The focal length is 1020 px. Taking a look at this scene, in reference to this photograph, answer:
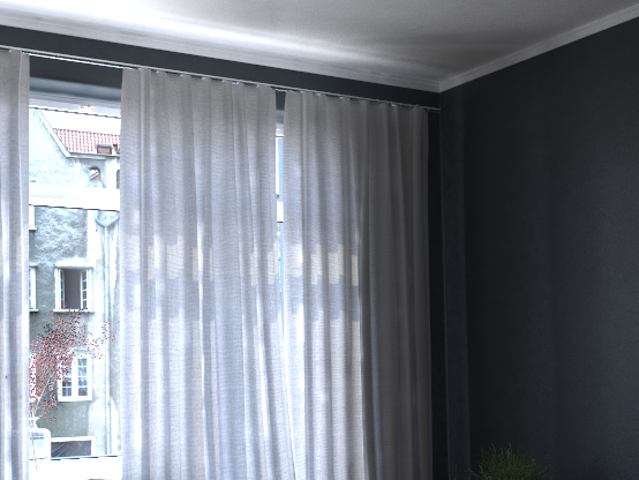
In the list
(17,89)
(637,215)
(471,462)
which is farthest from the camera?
(471,462)

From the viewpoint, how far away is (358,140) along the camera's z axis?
220 inches

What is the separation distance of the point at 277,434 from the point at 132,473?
2.51 ft

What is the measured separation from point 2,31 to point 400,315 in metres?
2.48

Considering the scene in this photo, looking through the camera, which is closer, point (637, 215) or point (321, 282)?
point (637, 215)

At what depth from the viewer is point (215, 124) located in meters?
5.13

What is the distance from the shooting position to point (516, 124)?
5.58m

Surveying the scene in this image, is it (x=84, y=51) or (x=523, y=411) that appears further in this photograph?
(x=523, y=411)

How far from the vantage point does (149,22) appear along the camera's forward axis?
16.3 ft

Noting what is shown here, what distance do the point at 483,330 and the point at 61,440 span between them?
2361 mm

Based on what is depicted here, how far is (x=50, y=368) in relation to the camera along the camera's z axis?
491 cm

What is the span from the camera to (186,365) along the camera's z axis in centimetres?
487

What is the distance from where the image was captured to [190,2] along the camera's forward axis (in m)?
4.73

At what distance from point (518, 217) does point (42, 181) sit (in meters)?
2.48

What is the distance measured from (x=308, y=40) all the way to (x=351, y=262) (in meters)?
1.15

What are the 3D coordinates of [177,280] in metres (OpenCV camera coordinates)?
(-0.68, 0.20, 4.87)

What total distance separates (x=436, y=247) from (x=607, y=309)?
129 cm

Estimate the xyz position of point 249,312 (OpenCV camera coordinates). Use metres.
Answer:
(-0.35, 0.36, 5.03)

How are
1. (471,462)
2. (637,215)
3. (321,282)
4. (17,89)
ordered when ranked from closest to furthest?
(17,89), (637,215), (321,282), (471,462)

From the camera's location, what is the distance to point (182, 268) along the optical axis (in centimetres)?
493

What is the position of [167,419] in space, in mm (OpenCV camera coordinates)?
(-716, 845, 4756)

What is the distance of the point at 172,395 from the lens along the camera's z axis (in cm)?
477

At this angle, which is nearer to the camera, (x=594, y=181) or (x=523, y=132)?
(x=594, y=181)
